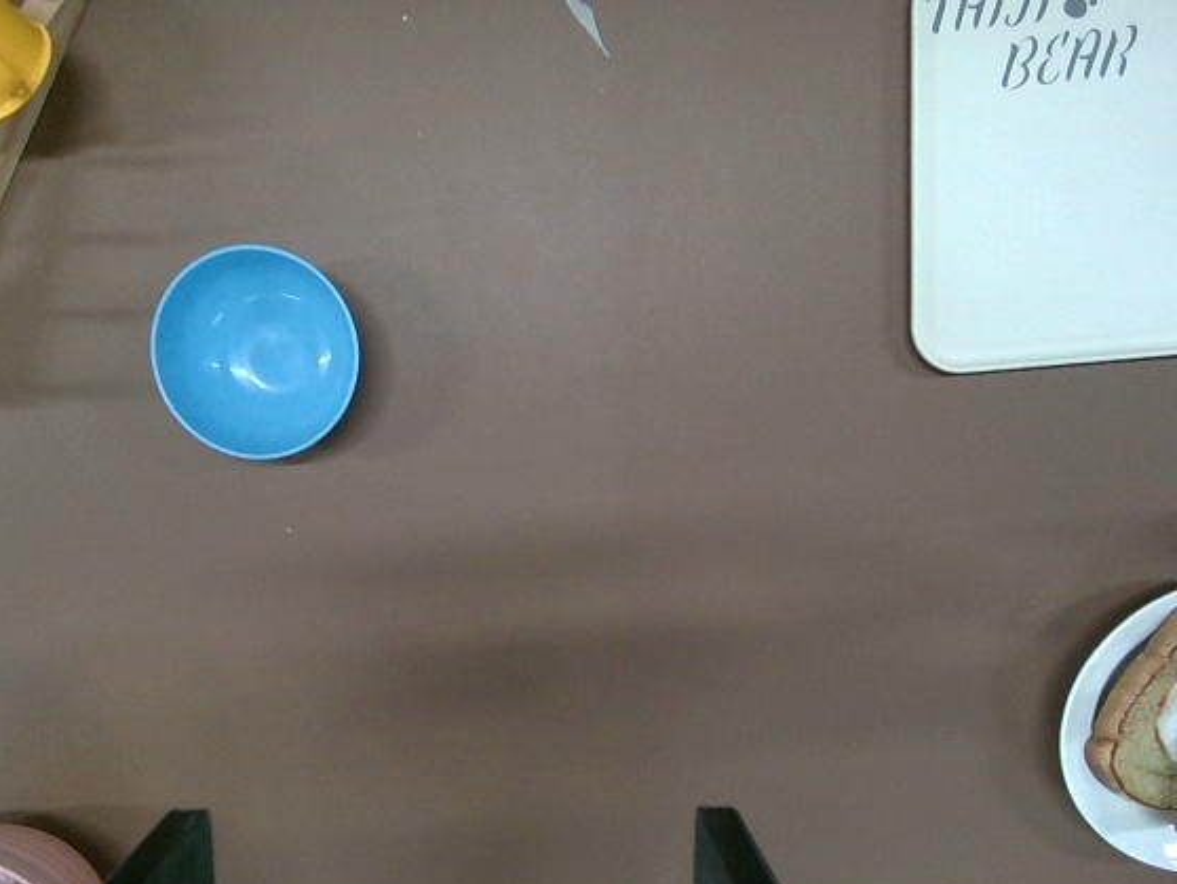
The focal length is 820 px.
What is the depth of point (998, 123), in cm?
52.6
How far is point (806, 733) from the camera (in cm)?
60.6
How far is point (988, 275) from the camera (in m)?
0.543
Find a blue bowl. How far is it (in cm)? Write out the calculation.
Pixel: (256, 357)
Endpoints: (255, 245), (255, 458)
Span in pixels = 458 - 245 = 213 px
Real span ≈ 13.6 cm
Depth = focal length * real span / span in pixels = 820 * 13.6 / 213 = 52.4 cm
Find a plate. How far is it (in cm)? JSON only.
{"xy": [1142, 832], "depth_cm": 58.8}
